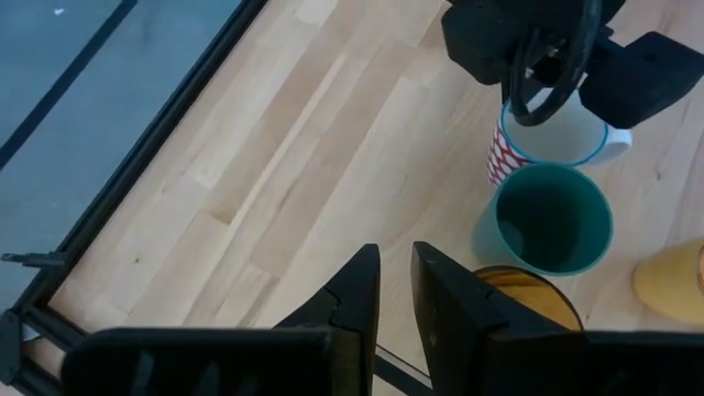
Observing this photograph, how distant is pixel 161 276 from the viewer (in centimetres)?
43.4

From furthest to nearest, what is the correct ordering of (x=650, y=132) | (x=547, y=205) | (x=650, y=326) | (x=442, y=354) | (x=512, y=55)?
(x=650, y=132) > (x=650, y=326) > (x=547, y=205) > (x=512, y=55) > (x=442, y=354)

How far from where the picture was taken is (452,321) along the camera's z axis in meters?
0.06

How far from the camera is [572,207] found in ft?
0.96

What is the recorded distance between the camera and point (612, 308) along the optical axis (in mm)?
398

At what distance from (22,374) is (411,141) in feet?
1.76

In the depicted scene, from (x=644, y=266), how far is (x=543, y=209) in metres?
0.17

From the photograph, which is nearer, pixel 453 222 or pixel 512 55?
pixel 512 55

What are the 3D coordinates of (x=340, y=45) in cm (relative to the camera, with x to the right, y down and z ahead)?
(-2.1, -22.4, 51.1)

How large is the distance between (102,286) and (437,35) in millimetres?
554

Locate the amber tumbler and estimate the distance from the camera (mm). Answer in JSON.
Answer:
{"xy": [516, 288], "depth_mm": 247}

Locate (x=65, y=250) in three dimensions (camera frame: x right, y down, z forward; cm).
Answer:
(-36.1, 6.1, 43.9)

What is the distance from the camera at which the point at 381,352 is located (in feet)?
1.30

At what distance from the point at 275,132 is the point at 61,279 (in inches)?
12.68

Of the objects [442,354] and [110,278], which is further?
[110,278]

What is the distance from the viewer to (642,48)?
0.711ft

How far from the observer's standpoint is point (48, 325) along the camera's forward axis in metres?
0.42

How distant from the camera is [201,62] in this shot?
19.59 inches
